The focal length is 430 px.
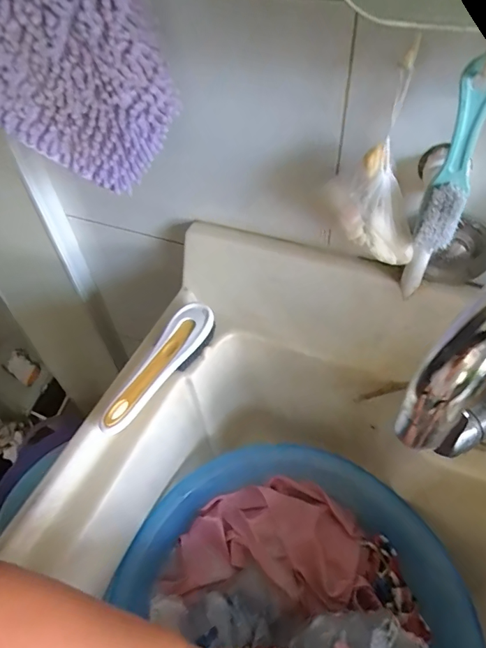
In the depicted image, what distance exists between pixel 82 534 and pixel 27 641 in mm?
159

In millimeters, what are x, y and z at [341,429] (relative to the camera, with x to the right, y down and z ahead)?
(132, 142, 577)

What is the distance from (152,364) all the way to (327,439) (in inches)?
10.58

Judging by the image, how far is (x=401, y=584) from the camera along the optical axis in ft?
1.577

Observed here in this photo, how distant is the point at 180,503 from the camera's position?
525 mm

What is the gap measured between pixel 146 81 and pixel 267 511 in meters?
0.504

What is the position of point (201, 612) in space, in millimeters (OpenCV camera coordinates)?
(-46, 316, 471)

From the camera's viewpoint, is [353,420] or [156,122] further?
[353,420]

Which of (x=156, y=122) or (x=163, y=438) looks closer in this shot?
(x=156, y=122)

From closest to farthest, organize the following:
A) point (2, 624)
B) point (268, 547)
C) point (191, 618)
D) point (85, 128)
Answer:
point (2, 624)
point (85, 128)
point (191, 618)
point (268, 547)

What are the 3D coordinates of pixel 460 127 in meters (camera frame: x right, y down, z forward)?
(0.167, -0.151, 0.329)

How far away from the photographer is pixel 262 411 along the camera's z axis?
626 mm

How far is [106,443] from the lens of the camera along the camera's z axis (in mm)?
448

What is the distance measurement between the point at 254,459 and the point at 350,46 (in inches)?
17.72

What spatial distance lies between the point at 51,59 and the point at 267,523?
1.779ft

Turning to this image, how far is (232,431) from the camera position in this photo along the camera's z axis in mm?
640

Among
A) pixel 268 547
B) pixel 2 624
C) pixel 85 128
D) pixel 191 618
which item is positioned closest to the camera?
pixel 2 624

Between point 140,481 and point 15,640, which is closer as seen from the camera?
point 15,640

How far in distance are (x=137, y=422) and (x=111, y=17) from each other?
14.80 inches

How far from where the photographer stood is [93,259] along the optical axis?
743 mm

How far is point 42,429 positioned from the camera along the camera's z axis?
3.335ft

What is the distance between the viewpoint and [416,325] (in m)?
0.493

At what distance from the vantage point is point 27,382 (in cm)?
124.1
